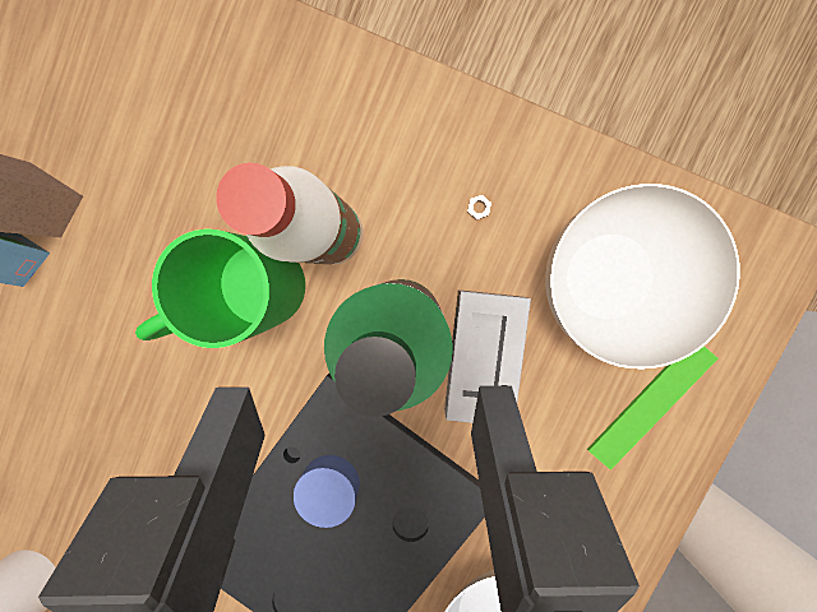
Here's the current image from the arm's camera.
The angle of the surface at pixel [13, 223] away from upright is 0 deg.
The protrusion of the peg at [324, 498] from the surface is 2.1 cm.
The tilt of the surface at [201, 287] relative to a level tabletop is 89 deg.
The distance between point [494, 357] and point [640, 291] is 12.3 cm.
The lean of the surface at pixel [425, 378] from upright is 29 deg.
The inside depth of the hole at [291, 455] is 0.9 cm.
